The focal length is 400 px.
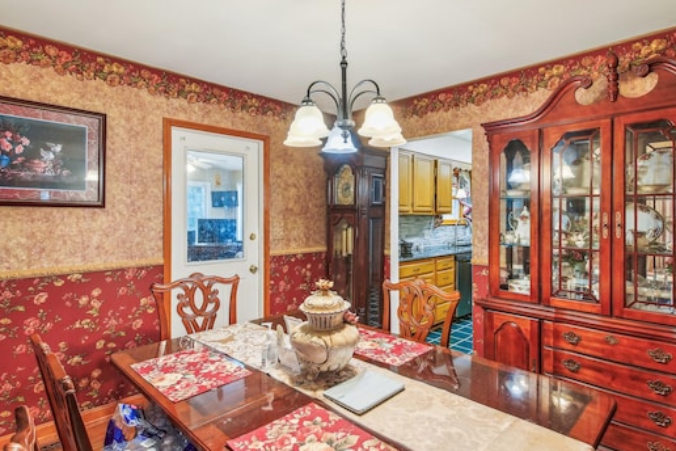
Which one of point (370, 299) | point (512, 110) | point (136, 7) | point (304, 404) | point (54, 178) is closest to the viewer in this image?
point (304, 404)

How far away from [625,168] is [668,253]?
48cm

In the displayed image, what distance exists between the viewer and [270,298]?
3575 millimetres

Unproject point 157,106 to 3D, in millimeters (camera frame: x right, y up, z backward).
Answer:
(-1304, 857, -2936)

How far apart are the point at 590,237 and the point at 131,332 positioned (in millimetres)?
3007

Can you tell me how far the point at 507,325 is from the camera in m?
2.46

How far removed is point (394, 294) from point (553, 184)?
2.74m

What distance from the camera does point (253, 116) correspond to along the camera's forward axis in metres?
3.48

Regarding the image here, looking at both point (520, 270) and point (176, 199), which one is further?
point (176, 199)

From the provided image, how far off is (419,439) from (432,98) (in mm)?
2935

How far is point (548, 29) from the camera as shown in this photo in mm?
2275

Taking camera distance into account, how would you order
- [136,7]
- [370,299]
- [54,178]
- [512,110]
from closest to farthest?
[136,7], [54,178], [512,110], [370,299]

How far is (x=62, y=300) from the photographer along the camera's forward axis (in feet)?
8.25

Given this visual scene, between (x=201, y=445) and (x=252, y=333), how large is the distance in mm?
955

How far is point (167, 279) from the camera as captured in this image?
294 centimetres

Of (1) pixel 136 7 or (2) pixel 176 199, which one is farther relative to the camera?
(2) pixel 176 199

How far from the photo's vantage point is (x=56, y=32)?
2356 mm

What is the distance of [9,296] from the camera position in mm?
2338

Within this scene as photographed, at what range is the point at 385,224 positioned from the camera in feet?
12.3

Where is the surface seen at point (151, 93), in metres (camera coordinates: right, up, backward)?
(-1.33, 0.94, -2.90)

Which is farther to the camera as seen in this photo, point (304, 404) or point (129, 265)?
point (129, 265)

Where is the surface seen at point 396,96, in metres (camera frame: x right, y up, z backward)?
(0.51, 1.11, -3.47)

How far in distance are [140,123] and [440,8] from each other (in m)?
2.11
